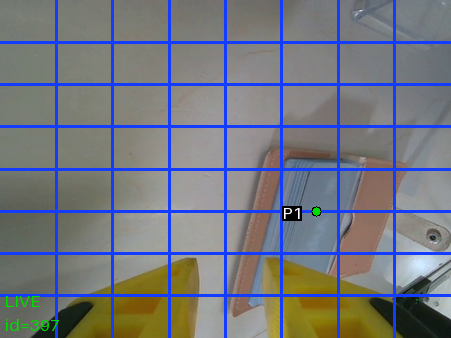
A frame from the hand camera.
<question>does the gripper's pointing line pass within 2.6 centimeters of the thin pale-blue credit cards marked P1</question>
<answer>No</answer>
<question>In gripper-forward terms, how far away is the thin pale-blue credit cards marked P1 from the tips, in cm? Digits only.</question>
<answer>7.3</answer>
